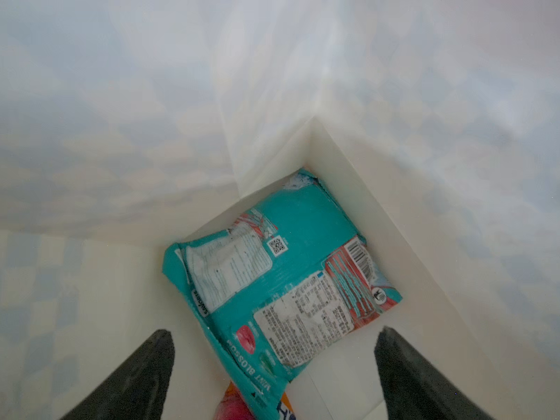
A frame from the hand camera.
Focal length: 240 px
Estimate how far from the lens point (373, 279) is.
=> ~20.1 cm.
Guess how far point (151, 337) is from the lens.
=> ~8.4 cm.
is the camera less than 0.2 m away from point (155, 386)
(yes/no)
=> Yes.
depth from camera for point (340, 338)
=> ~19.3 cm.
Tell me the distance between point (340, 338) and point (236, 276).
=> ~9.8 cm.
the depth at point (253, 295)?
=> ~19.6 cm.
